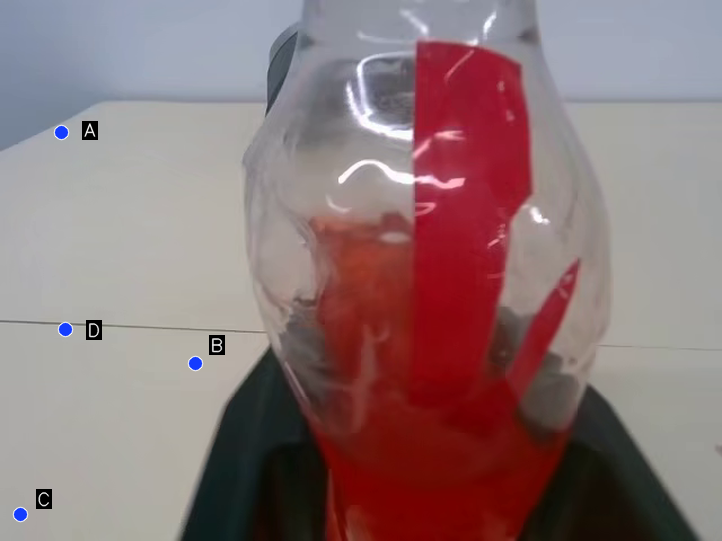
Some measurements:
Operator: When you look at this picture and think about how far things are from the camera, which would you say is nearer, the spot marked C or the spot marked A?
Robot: the spot marked C
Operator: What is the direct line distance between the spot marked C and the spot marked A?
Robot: 46.1 centimeters
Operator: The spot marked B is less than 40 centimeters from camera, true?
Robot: yes
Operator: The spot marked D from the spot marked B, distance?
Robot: 7.7 centimeters
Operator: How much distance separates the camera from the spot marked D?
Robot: 21.8 centimeters
